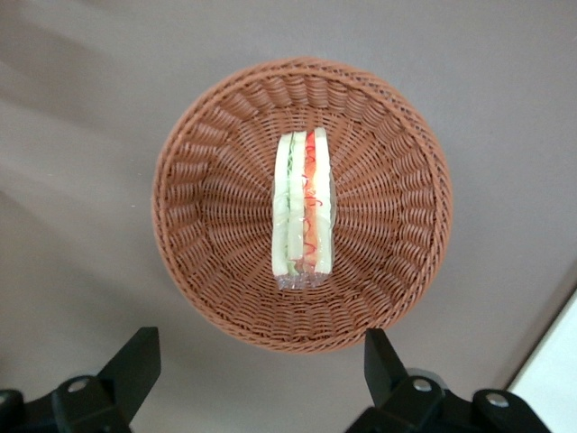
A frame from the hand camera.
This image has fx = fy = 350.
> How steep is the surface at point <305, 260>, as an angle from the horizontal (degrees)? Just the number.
28
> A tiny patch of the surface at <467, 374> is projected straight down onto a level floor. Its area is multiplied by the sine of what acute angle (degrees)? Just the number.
90
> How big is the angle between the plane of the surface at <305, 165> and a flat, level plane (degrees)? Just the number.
42
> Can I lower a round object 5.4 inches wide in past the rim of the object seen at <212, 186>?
Yep
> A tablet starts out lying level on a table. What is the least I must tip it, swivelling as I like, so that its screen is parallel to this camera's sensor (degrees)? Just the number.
12
